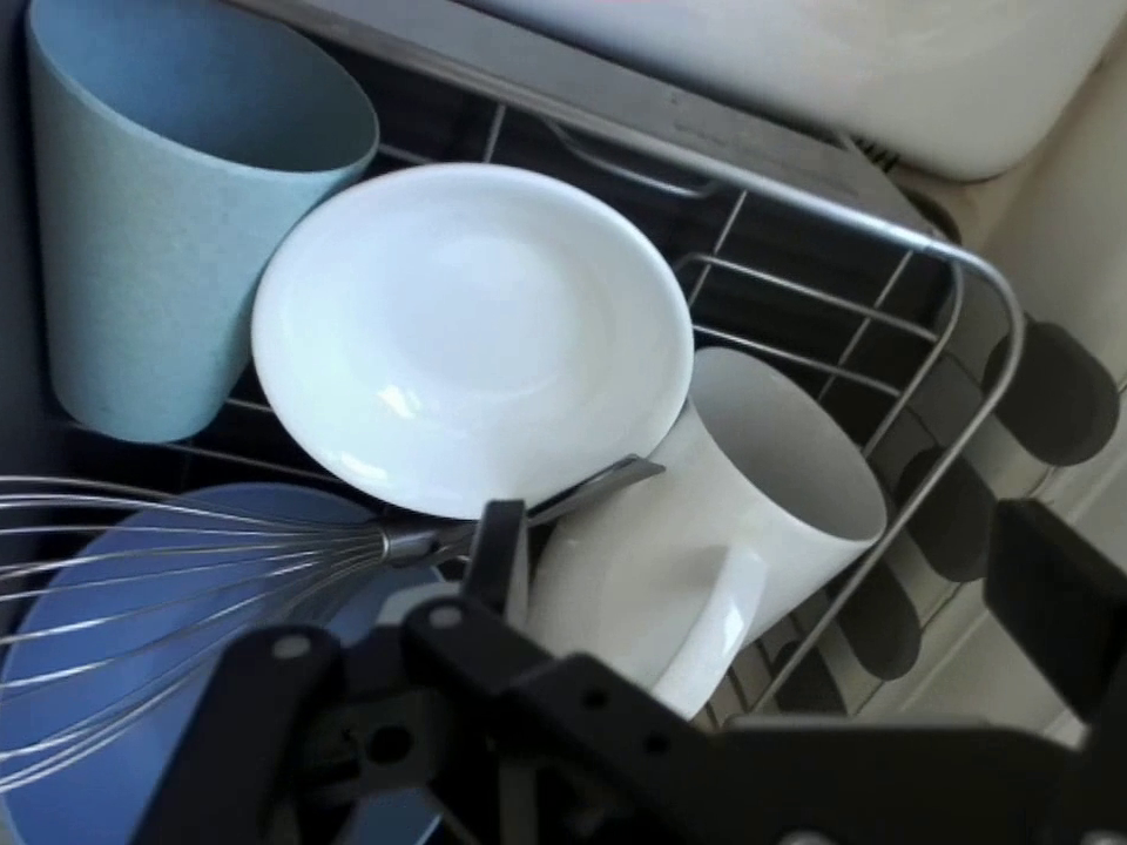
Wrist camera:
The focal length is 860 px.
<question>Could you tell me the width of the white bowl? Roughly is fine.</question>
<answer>13cm</answer>
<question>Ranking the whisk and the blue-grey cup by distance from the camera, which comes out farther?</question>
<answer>the whisk</answer>
